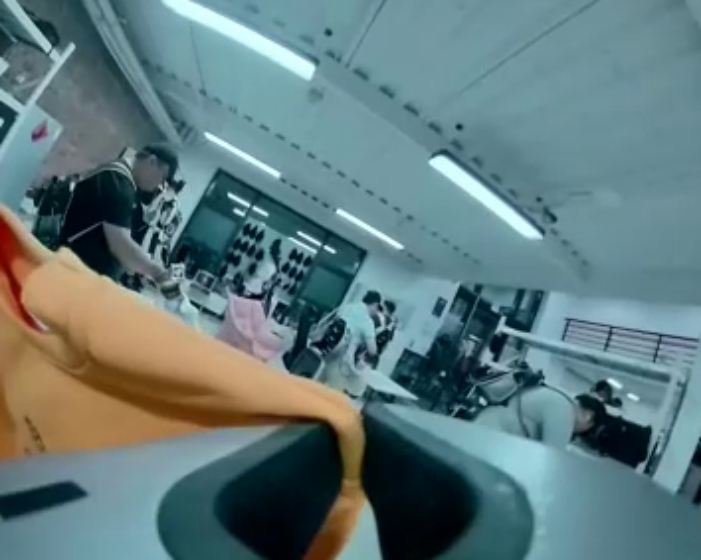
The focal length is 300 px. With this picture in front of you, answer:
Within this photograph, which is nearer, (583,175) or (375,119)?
(583,175)

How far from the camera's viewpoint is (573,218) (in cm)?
231.7

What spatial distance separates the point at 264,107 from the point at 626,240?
404.3 cm

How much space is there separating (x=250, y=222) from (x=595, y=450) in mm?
5228

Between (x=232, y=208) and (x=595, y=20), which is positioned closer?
(x=595, y=20)

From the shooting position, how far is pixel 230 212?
472.6 cm

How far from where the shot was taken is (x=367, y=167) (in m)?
3.409

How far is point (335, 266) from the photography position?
5.042 m

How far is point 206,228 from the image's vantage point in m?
4.675

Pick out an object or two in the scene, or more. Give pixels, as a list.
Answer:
- shirt (100, 339)

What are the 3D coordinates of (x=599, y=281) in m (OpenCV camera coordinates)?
(2.865, 0.066, 2.825)

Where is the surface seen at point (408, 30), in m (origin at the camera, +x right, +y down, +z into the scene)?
(0.336, -1.468, 1.397)

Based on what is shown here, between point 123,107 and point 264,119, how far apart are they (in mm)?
2077

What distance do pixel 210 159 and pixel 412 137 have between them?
3851 millimetres

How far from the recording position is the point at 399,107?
206.8cm

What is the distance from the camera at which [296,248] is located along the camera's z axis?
493.3cm

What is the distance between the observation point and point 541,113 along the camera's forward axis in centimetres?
150.1

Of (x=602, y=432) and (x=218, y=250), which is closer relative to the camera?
(x=602, y=432)
